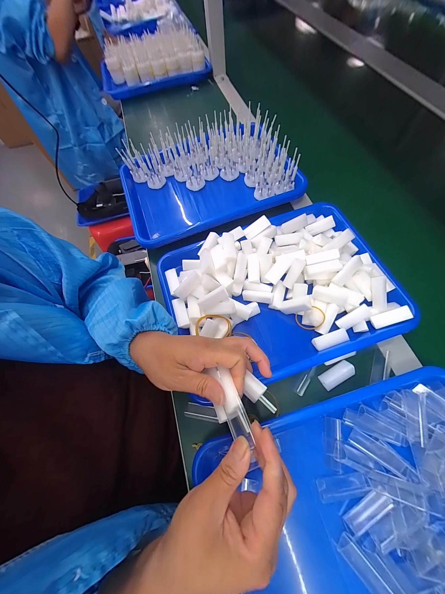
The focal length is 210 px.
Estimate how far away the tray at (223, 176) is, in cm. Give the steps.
Edges: (127, 203), (297, 148)
Physical size: about 35.7 cm
Size in pixels = sqrt((297 - 127)^2 + (203 - 148)^2) = 179 px
Distance from the camera = focal length * physical size / size in pixels = 210 * 35.7 / 179 = 41.9 cm
